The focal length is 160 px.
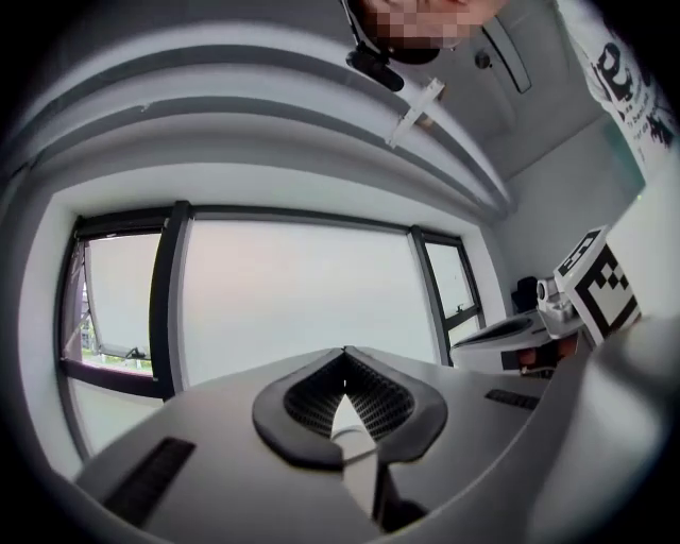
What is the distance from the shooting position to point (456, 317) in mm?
1272

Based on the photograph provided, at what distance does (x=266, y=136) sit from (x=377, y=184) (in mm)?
654

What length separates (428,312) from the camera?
1.179 meters

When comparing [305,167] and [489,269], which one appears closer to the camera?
[305,167]

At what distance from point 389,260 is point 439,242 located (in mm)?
708

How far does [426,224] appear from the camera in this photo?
1320mm

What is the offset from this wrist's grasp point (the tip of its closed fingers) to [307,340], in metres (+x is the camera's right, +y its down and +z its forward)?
(-0.182, 0.300, 0.659)

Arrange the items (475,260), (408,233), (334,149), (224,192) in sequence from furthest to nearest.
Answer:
(475,260) > (408,233) > (334,149) > (224,192)

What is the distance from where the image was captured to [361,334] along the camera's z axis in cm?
90.3

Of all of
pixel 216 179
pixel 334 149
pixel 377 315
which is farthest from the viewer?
pixel 377 315

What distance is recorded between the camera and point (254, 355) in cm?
64.4

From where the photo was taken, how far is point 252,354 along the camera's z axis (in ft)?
2.103

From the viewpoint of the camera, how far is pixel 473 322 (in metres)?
1.452

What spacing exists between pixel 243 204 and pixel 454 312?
6.155 feet

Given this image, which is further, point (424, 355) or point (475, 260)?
point (475, 260)

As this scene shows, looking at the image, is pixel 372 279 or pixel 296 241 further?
pixel 372 279

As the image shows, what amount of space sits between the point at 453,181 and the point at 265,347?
1.782 metres

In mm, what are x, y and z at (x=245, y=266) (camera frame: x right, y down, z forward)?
(-494, -26, 756)

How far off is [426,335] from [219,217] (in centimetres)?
159.9

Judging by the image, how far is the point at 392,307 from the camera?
105.9cm

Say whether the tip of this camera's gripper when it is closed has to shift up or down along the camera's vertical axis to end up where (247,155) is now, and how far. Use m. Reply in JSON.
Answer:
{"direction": "up", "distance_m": 0.559}

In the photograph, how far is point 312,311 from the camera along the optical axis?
2.720 feet

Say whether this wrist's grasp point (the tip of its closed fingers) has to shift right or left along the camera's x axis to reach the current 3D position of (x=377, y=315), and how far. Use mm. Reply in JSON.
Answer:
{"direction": "right", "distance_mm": 221}

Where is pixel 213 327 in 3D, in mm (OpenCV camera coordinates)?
(-594, 262, 601)

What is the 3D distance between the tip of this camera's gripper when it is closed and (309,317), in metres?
0.749

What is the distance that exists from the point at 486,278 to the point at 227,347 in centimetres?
233.6

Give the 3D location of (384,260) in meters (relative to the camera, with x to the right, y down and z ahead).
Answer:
(0.312, -0.076, 1.159)
